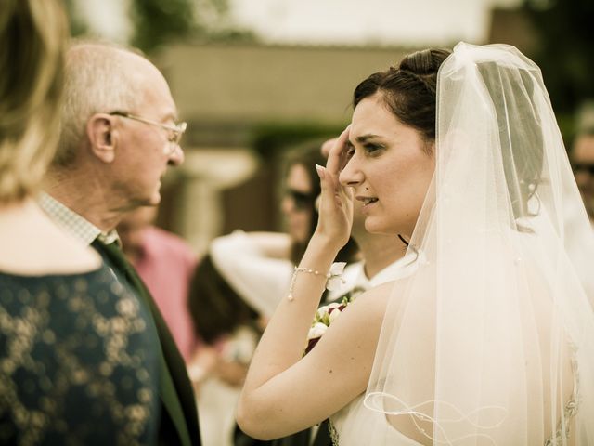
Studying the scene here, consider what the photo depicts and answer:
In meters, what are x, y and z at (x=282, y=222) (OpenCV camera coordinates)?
(-0.34, -0.01, 17.09)

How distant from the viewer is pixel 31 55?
4.48 feet

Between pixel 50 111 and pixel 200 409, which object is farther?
pixel 200 409

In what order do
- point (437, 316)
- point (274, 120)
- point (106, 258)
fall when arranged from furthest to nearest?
point (274, 120)
point (106, 258)
point (437, 316)

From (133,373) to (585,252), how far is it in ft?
6.64

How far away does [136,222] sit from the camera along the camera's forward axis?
16.8 feet

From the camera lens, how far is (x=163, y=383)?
242 centimetres

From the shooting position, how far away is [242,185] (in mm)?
17375

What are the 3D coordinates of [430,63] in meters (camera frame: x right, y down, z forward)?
(0.43, -0.52, 2.38)

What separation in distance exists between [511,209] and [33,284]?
1.47m

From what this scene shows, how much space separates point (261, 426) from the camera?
2.20 m

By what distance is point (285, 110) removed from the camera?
1451 inches

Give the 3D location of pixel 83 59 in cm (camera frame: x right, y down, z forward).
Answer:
(-74, -57, 254)

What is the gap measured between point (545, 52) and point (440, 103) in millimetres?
27726

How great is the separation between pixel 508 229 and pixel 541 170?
11.1 inches

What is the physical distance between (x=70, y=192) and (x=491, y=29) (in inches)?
1377

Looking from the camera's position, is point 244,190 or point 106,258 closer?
point 106,258

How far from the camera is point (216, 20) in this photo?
56.3 m

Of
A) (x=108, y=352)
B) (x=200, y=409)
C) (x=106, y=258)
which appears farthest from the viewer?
(x=200, y=409)

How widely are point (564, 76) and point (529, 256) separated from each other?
2667 cm

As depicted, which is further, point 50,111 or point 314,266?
point 314,266

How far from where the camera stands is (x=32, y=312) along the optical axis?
1310 millimetres

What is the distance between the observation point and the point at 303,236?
4.05 metres
